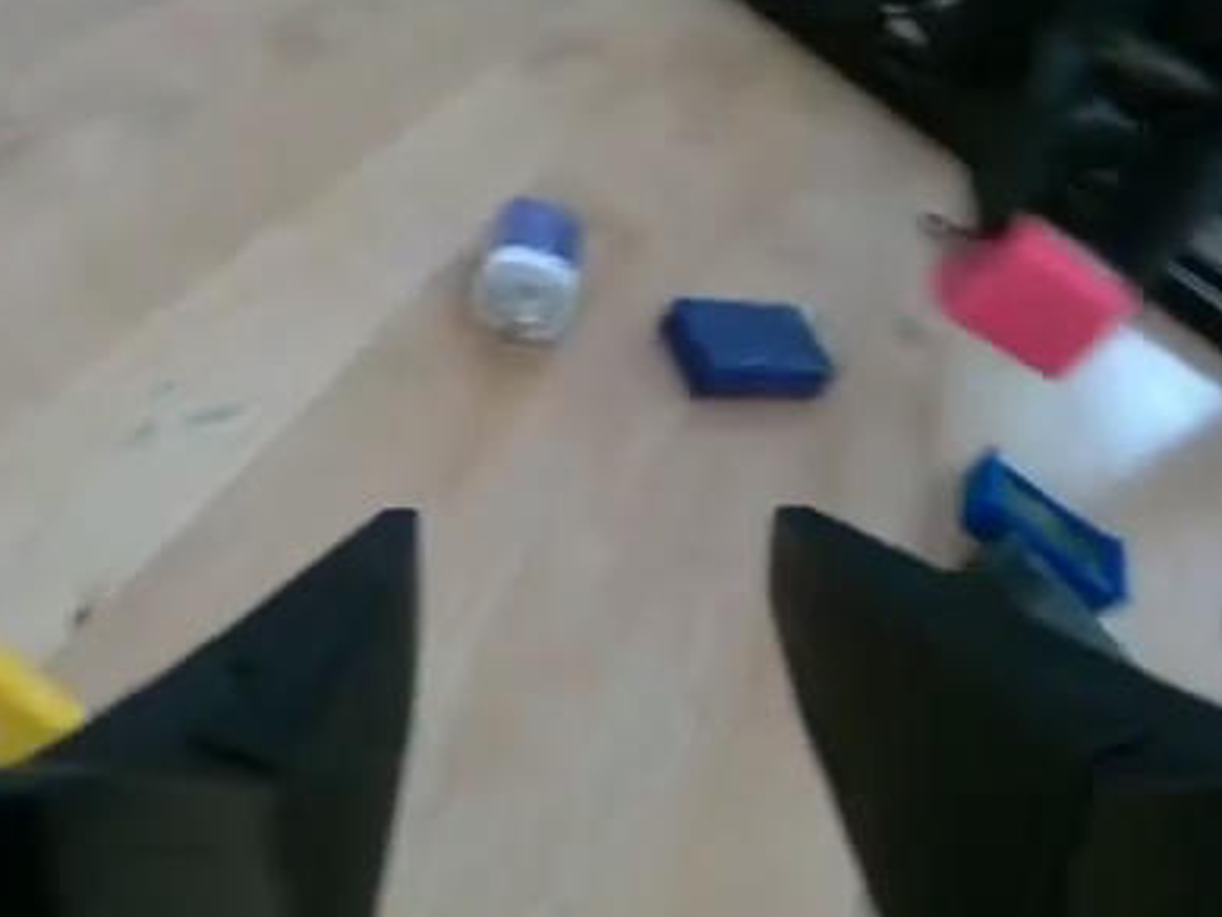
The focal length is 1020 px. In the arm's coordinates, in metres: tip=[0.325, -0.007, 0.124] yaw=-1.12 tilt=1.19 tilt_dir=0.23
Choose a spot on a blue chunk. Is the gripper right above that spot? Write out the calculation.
Blue chunk: at (748, 348)
Where the gripper would land: (222, 900)
Gap right in the image ≈ 0.140 m
Gap up in the image ≈ 0.189 m
Image right, in the arm's axes = (cos(yaw), sin(yaw)) = (cos(-1.12), sin(-1.12)) = (0.436, -0.900)
Image up, in the arm's axes = (-sin(yaw), cos(yaw)) = (0.900, 0.436)
Move = gap right × image right + gap up × image up = 0.140 × (0.436, -0.900) + 0.189 × (0.900, 0.436) = (0.231, -0.044) m
New position = tip + move = (0.325, -0.007) + (0.231, -0.044) = (0.556, -0.051) m
Length of the move = √(0.231² + (-0.044)²) = 0.235 m
Lined up (within 0.02 m)? 0.235 ≥ 0.02, so no
